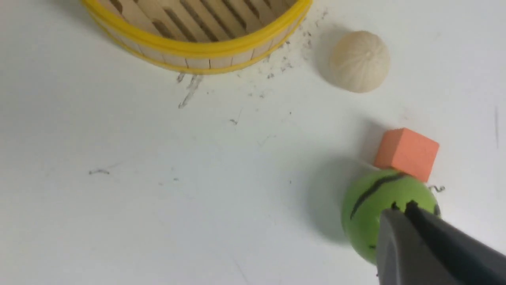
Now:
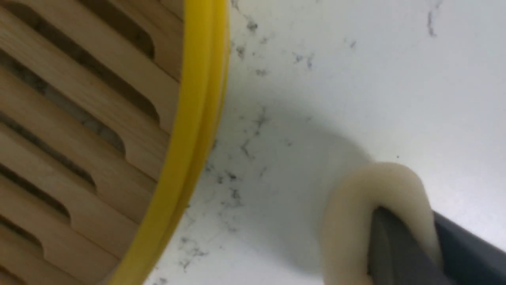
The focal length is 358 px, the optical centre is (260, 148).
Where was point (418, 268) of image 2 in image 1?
on the gripper
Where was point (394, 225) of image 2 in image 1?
on the gripper
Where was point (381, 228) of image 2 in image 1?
on the gripper
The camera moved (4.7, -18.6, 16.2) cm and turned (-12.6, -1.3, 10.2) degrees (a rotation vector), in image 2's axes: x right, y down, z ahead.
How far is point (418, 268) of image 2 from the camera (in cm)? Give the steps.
In image 1: it moves with the camera, so can't triangulate
Estimated depth ≈ 8.2 cm
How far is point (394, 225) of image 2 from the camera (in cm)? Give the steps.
In image 1: it moves with the camera, so can't triangulate
Estimated depth ≈ 9.8 cm
